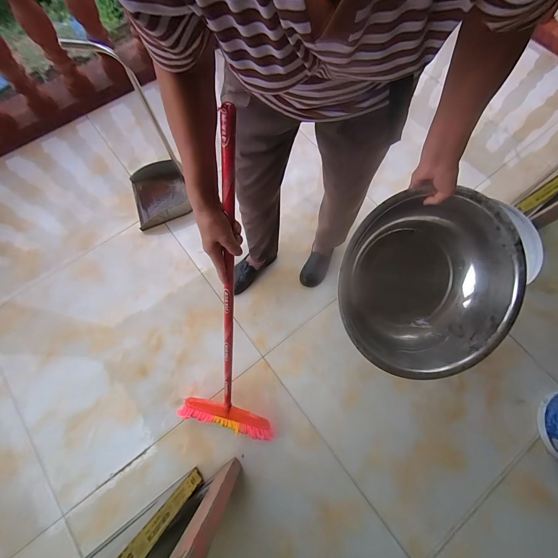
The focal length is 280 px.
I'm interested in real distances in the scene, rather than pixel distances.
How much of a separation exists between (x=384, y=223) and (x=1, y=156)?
5.612 feet

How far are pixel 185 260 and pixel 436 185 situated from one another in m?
0.935

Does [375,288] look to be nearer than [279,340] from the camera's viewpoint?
Yes

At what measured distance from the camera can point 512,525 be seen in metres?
0.857

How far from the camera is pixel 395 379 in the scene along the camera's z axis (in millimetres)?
1022

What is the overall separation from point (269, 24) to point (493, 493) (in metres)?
1.309

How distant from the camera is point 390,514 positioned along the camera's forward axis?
872 millimetres

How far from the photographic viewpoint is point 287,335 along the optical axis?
106.8cm

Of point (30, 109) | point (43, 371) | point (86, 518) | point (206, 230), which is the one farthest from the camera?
point (30, 109)

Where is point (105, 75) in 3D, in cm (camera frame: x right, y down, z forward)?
(-88.2, -103.2, 140.3)

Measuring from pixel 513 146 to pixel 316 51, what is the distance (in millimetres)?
2278

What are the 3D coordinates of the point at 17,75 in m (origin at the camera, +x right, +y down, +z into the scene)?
(-1.127, -0.875, 1.193)

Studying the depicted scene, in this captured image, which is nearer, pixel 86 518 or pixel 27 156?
pixel 86 518

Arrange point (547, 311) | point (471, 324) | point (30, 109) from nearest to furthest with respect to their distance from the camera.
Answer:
point (471, 324) → point (547, 311) → point (30, 109)

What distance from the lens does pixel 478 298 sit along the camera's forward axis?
61.5 centimetres

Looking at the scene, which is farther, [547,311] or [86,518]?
[547,311]

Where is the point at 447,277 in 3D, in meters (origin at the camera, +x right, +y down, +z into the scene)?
(0.414, -0.005, 0.680)

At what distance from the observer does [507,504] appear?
0.877 meters

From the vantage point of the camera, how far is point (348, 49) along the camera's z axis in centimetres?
23.2

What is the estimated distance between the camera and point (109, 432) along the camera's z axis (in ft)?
3.070

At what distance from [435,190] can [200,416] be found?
0.908m

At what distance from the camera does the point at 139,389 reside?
972 mm

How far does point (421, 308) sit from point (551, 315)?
2.735 ft
